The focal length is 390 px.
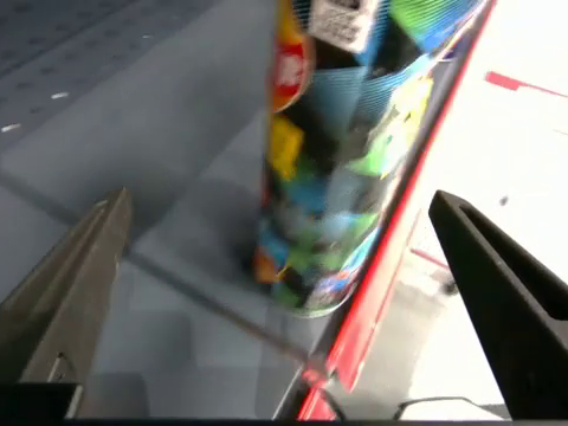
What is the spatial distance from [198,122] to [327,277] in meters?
0.221

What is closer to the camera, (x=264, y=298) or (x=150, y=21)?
(x=264, y=298)

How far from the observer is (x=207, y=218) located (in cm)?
28.9

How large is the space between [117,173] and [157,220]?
0.064m

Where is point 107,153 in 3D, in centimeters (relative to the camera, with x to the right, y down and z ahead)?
(-15.4, -5.2, 32.4)

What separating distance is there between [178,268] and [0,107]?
0.695ft

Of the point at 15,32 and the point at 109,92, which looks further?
the point at 109,92

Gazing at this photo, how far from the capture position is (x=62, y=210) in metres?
0.283

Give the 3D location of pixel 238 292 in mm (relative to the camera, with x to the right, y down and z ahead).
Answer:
(-31, 53, 252)

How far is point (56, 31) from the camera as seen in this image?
32.6 cm

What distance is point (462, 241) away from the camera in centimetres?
11.1

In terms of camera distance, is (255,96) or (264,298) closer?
(264,298)

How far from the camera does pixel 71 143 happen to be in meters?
0.328

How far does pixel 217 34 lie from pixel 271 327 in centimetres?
37.5

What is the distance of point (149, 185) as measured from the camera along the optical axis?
0.304 m

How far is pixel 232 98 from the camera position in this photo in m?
0.386

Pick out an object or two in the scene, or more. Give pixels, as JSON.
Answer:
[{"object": "green can", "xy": [336, 154]}]

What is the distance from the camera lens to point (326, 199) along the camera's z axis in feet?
0.529
